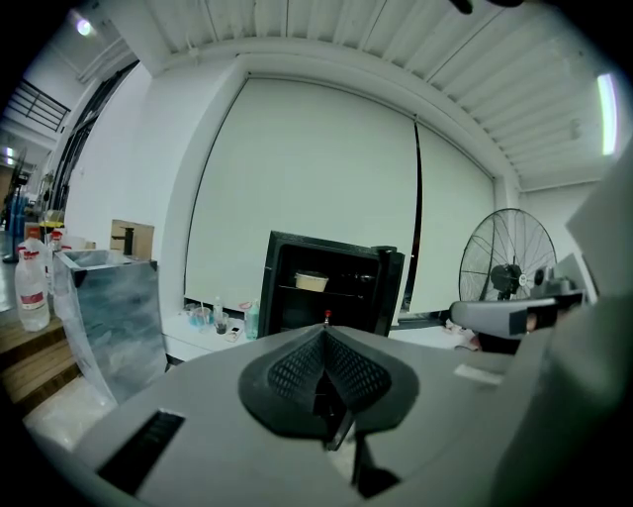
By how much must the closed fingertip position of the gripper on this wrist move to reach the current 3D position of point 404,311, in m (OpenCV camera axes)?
(0.733, 0.460, 1.035)

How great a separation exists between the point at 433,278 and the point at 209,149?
85.71 inches

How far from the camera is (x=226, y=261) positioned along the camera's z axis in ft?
3.04

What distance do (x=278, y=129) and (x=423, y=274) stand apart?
1.68 meters

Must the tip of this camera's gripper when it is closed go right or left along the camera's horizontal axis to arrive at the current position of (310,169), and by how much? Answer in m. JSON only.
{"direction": "left", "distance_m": 0.070}

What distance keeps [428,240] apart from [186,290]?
2007 mm

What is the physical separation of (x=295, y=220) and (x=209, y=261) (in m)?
0.68

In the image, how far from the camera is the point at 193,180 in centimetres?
82.6

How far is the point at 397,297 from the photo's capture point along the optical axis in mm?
412

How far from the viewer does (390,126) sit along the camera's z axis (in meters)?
1.07

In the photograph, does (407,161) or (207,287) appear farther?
(407,161)

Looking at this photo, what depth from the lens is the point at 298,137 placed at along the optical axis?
3.174ft

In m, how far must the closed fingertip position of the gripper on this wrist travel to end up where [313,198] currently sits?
0.98

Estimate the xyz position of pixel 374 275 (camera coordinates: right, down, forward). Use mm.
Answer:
(185, 78, 476)

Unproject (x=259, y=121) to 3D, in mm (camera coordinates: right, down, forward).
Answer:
(-473, -1053, 921)

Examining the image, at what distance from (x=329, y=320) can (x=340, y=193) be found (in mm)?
831

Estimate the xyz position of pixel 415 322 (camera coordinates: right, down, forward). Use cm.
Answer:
(99.2, 71.4, 128.5)

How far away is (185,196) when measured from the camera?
794 millimetres

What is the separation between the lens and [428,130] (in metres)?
1.16

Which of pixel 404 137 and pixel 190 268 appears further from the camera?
pixel 404 137

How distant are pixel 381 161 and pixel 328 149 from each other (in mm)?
441

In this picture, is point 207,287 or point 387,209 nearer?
point 207,287

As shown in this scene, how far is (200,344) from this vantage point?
64.9cm

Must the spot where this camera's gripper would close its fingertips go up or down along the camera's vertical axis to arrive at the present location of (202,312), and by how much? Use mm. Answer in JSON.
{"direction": "down", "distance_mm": 327}

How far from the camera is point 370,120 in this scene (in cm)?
104.4
